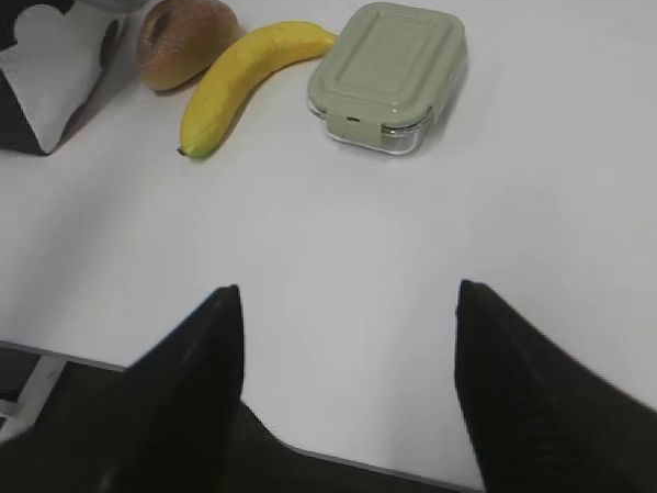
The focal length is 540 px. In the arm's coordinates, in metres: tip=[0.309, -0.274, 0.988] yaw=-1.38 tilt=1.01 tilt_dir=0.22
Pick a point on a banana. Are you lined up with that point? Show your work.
Banana: at (242, 81)
Where the gripper would land if lowered vertically: (362, 472)
Error right in the picture ≈ -0.100 m
Error up in the picture ≈ 0.320 m
Picture right, in the arm's axes = (cos(yaw), sin(yaw)) = (cos(-1.38), sin(-1.38)) = (0.190, -0.982)
Picture up, in the arm's axes = (-sin(yaw), cos(yaw)) = (0.982, 0.190)
Move = error right * picture right + error up * picture up = -0.100 * (0.190, -0.982) + 0.320 * (0.982, 0.190) = (0.295, 0.159) m
Goal = tip + move = (0.309, -0.274) + (0.295, 0.159) = (0.604, -0.115) m
Length of the move = sqrt(0.295^2 + 0.159^2) = 0.335 m
Lined up (within 0.02 m)? 0.335 >= 0.02, so no
